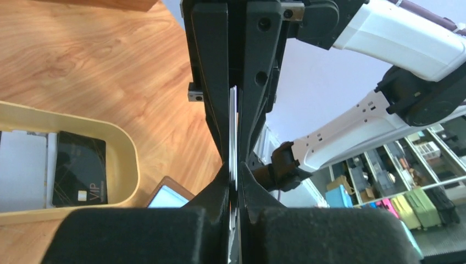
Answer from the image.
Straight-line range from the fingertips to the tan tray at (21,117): 23.1 centimetres.
